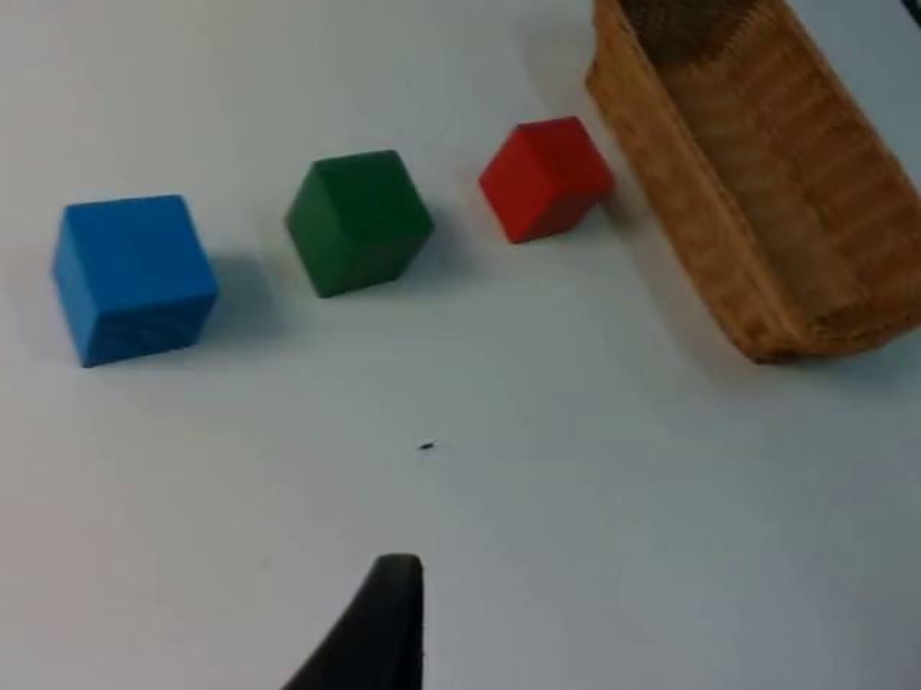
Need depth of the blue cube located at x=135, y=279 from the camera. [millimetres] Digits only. 366
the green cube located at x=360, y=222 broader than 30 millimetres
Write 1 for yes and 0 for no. 1
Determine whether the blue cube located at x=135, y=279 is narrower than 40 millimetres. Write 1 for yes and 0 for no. 0
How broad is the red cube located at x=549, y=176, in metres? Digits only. 0.070
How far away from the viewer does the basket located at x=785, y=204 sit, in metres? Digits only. 0.666
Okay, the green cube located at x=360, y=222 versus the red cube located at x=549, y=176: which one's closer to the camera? green cube
